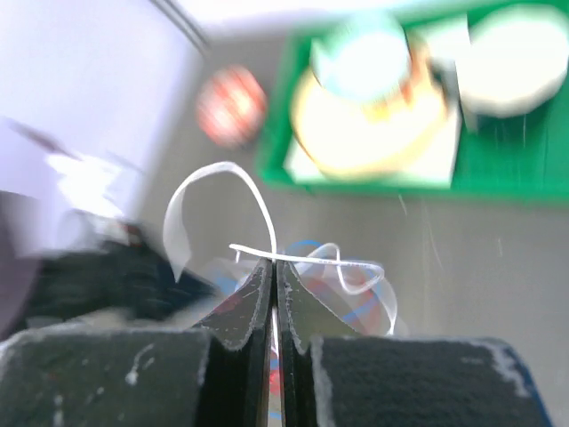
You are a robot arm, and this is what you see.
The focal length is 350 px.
Input: Camera-to-point (260, 280) range?
Output: In this image, the depth of point (260, 280) is roughly 113 mm.
Input: Report the depth value at point (117, 56).
Output: The camera's distance to point (117, 56) comes out to 687 mm.
Input: From where this photo was taken, how far away is point (451, 183)?
Output: The camera sees point (451, 183) at a depth of 343 mm.
Input: What is the true 3D distance from point (65, 92) to point (117, 56)?
Output: Going straight from point (65, 92) to point (117, 56) covers 131 mm.
